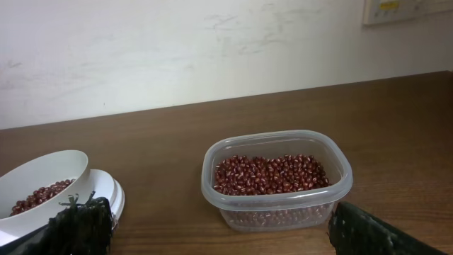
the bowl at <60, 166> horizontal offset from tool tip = 9.5 inches to the left
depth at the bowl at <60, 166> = 13.1 inches
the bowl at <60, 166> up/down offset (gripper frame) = 4.7 inches down
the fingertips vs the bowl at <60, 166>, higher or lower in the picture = lower
